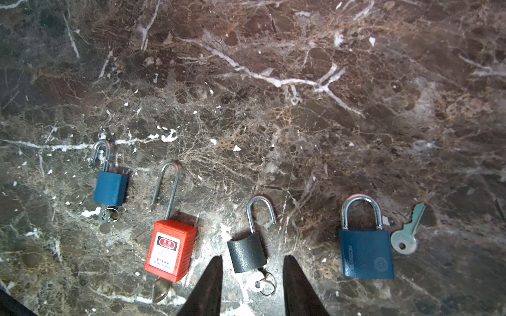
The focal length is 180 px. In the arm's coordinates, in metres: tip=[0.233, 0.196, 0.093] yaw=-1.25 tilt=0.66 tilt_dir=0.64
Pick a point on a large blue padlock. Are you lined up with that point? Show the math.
Large blue padlock: pixel (365, 253)
Going straight down, the gripper lands at: (268, 232)
Error right in the picture ≈ 0.079 m
Error up in the picture ≈ -0.009 m
Picture right, in the arm's axes = (cos(yaw), sin(yaw)) = (cos(-1.25), sin(-1.25)) = (0.315, -0.949)
Picture up, in the arm's axes = (-sin(yaw), cos(yaw)) = (0.949, 0.315)
Move = error right × picture right + error up × picture up = 0.079 × (0.315, -0.949) + (-0.009) × (0.949, 0.315) = (0.016, -0.078) m
Target = tip + move = (0.233, 0.196) + (0.016, -0.078) = (0.249, 0.118) m
Distance to move = √(0.016² + (-0.078)²) = 0.080 m
Lined up (within 0.02 m)? 0.080 ≥ 0.02, so no
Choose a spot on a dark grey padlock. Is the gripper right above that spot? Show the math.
Dark grey padlock: pixel (246, 256)
Going straight down, the gripper lands at: (268, 232)
Error right in the picture ≈ -0.020 m
Error up in the picture ≈ -0.018 m
Picture right, in the arm's axes = (cos(yaw), sin(yaw)) = (cos(-1.25), sin(-1.25)) = (0.315, -0.949)
Picture up, in the arm's axes = (-sin(yaw), cos(yaw)) = (0.949, 0.315)
Move = error right × picture right + error up × picture up = -0.020 × (0.315, -0.949) + (-0.018) × (0.949, 0.315) = (-0.023, 0.013) m
Target = tip + move = (0.233, 0.196) + (-0.023, 0.013) = (0.210, 0.209) m
Distance to move = √((-0.023)² + 0.013²) = 0.026 m
Lined up (within 0.02 m)? 0.026 ≥ 0.02, so no
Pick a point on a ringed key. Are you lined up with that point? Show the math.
Ringed key: pixel (259, 283)
Going straight down, the gripper lands at: (268, 232)
Error right in the picture ≈ -0.009 m
Error up in the picture ≈ -0.044 m
Picture right, in the arm's axes = (cos(yaw), sin(yaw)) = (cos(-1.25), sin(-1.25)) = (0.315, -0.949)
Picture up, in the arm's axes = (-sin(yaw), cos(yaw)) = (0.949, 0.315)
Move = error right × picture right + error up × picture up = -0.009 × (0.315, -0.949) + (-0.044) × (0.949, 0.315) = (-0.045, -0.005) m
Target = tip + move = (0.233, 0.196) + (-0.045, -0.005) = (0.188, 0.191) m
Distance to move = √((-0.045)² + (-0.005)²) = 0.045 m
Lined up (within 0.02 m)? 0.045 ≥ 0.02, so no
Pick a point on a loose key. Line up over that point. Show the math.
Loose key: pixel (406, 235)
Going straight down, the gripper lands at: (268, 232)
Error right in the picture ≈ 0.114 m
Error up in the picture ≈ 0.002 m
Picture right, in the arm's axes = (cos(yaw), sin(yaw)) = (cos(-1.25), sin(-1.25)) = (0.315, -0.949)
Picture up, in the arm's axes = (-sin(yaw), cos(yaw)) = (0.949, 0.315)
Move = error right × picture right + error up × picture up = 0.114 × (0.315, -0.949) + 0.002 × (0.949, 0.315) = (0.038, -0.108) m
Target = tip + move = (0.233, 0.196) + (0.038, -0.108) = (0.271, 0.088) m
Distance to move = √(0.038² + (-0.108)²) = 0.114 m
Lined up to begin with (within 0.02 m)? 0.114 ≥ 0.02, so no
